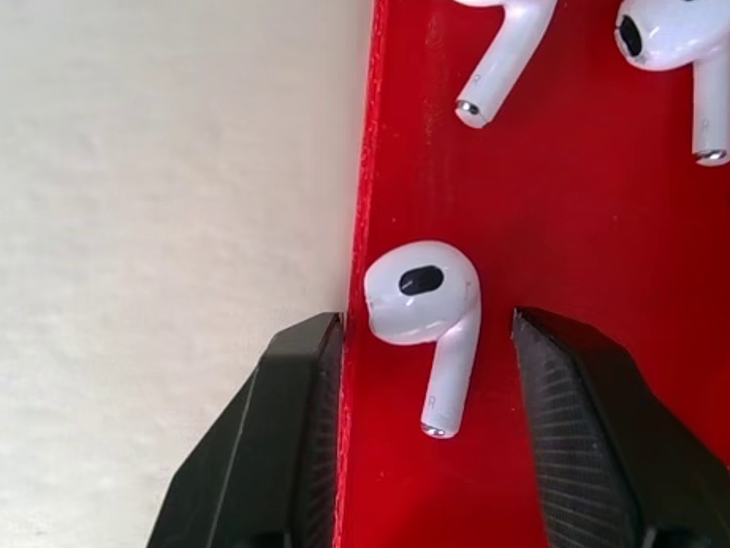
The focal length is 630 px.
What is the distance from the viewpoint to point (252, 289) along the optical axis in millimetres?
108

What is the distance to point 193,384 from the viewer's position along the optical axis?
0.11 metres

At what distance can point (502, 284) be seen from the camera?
10.3 centimetres

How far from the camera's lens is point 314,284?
0.11 m

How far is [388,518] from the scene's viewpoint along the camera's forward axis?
10.2cm

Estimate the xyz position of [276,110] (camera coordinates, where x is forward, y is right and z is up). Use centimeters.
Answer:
(10.5, -1.5, 2.7)

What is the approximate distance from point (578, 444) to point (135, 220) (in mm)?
78

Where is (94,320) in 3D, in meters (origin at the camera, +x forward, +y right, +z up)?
(0.107, -0.046, -0.008)

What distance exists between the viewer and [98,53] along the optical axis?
0.339 feet

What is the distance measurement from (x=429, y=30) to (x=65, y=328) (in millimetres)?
78

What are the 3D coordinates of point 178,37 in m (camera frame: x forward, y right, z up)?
(0.104, -0.031, 0.039)

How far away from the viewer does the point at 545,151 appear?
0.330 ft

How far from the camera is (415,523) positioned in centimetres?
10.1

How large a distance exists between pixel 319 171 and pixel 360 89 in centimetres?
1.6

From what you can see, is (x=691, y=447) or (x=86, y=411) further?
(x=86, y=411)

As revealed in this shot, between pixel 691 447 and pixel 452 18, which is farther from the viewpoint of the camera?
pixel 452 18

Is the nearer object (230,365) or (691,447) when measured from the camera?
(691,447)

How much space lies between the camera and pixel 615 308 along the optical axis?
0.340 feet

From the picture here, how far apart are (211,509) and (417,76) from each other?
7.2 cm

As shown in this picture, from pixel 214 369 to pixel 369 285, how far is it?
33 millimetres

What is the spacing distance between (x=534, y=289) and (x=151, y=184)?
0.07 m
